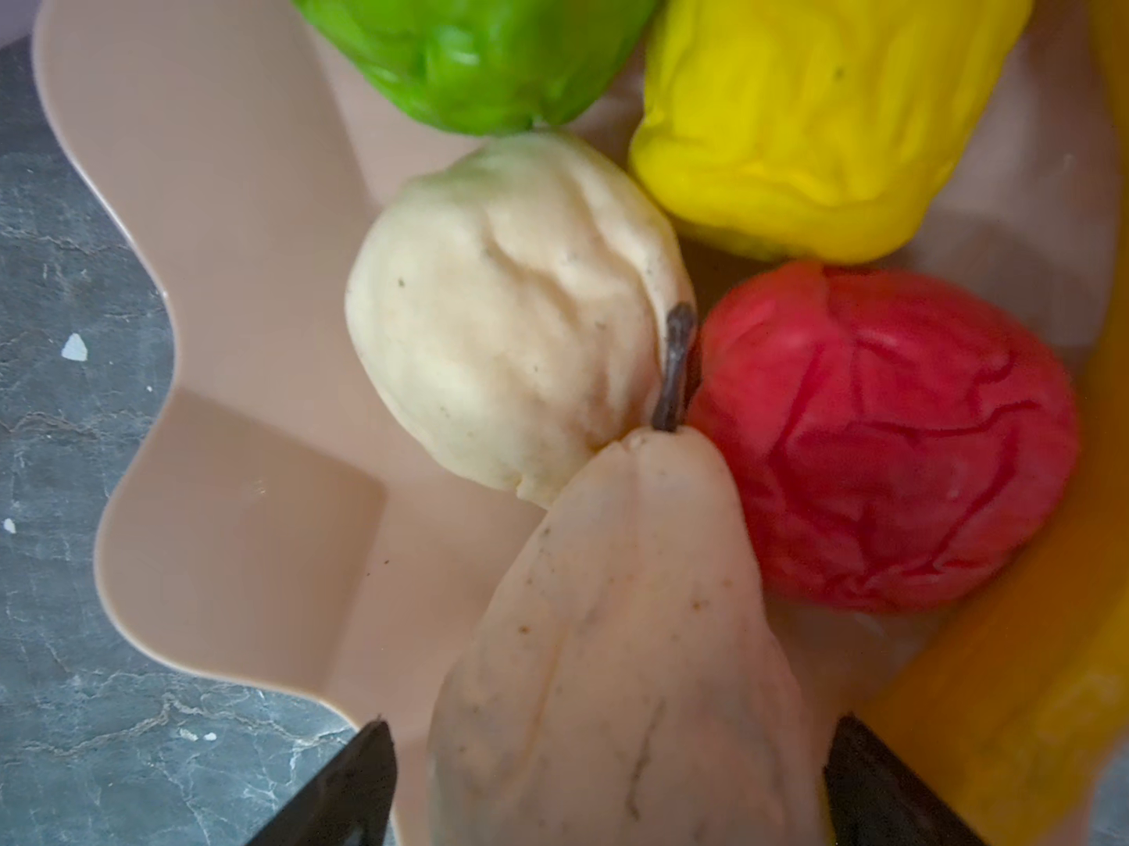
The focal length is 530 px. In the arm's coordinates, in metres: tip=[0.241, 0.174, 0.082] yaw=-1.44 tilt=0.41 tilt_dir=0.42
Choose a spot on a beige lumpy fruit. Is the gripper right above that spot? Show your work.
Beige lumpy fruit: at (626, 763)
Where the gripper would land: (598, 756)
Gap right in the image ~ 0.007 m
Gap up in the image ~ 0.015 m
Image right, in the arm's axes = (cos(yaw), sin(yaw)) = (cos(-1.44), sin(-1.44)) = (0.130, -0.991)
Image up, in the arm's axes = (-sin(yaw), cos(yaw)) = (0.991, 0.130)
Move = gap right * image right + gap up * image up = 0.007 * (0.130, -0.991) + 0.015 * (0.991, 0.130) = (0.016, -0.005) m
Target = tip + move = (0.241, 0.174) + (0.016, -0.005) = (0.257, 0.169) m
Length of the move = sqrt(0.016**2 + (-0.005)**2) = 0.017 m
Lined up (within 0.02 m)? 0.017 < 0.02, so yes
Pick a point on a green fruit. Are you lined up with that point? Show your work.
Green fruit: at (480, 66)
Where the gripper would land: (598, 756)
Gap right in the image ~ -0.015 m
Gap up in the image ~ 0.102 m
Image right, in the arm's axes = (cos(yaw), sin(yaw)) = (cos(-1.44), sin(-1.44)) = (0.130, -0.991)
Image up, in the arm's axes = (-sin(yaw), cos(yaw)) = (0.991, 0.130)
Move = gap right * image right + gap up * image up = -0.015 * (0.130, -0.991) + 0.102 * (0.991, 0.130) = (0.099, 0.028) m
Target = tip + move = (0.241, 0.174) + (0.099, 0.028) = (0.340, 0.202) m
Length of the move = sqrt(0.099**2 + 0.028**2) = 0.103 m
Lined up (within 0.02 m)? 0.103 >= 0.02, so no
